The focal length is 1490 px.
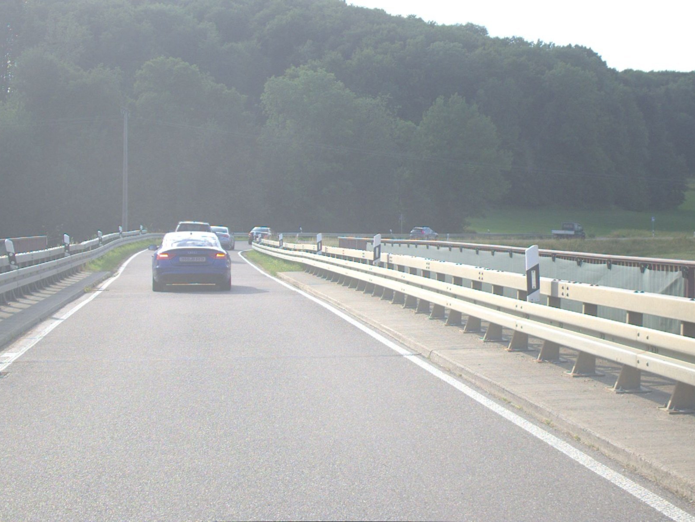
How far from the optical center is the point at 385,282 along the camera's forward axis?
1154 inches

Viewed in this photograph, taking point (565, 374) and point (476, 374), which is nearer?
point (565, 374)

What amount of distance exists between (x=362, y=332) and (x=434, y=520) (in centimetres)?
1171

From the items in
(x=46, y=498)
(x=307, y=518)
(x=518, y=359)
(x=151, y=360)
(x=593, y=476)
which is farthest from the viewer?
(x=151, y=360)

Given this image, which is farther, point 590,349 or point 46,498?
point 590,349

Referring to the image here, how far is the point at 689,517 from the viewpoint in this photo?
7.35 meters

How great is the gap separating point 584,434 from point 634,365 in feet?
7.29

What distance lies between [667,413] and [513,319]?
7098 millimetres

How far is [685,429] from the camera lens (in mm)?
9525

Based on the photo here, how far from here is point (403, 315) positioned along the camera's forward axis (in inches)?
813

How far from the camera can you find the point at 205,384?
13.2 m

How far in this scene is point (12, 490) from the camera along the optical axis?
318 inches

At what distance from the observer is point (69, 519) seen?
7.36 meters

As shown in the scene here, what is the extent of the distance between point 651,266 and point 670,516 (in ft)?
25.5

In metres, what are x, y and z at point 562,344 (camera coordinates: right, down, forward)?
(2.14, 0.82, 14.84)

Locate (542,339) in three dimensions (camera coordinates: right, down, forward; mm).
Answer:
(2130, 849, 16276)

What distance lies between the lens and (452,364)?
1498cm

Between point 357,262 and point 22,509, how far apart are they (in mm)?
23686

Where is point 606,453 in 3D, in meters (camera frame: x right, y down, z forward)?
(1.62, 1.19, 9.31)

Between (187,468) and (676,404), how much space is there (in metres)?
3.92

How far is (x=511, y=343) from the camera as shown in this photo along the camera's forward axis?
16.0 meters

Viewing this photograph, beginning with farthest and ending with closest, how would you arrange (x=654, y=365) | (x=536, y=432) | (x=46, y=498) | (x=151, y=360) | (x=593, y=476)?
1. (x=151, y=360)
2. (x=654, y=365)
3. (x=536, y=432)
4. (x=593, y=476)
5. (x=46, y=498)

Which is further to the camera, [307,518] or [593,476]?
[593,476]
